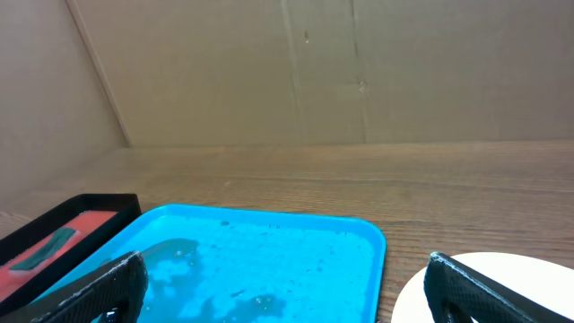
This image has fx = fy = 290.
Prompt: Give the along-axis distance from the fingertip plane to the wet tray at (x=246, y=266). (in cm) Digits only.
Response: 20.2

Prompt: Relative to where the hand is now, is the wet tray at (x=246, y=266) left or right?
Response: left

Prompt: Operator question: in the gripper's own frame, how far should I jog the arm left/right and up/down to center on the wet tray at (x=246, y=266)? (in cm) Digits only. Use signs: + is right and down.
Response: -4.9, 19.8

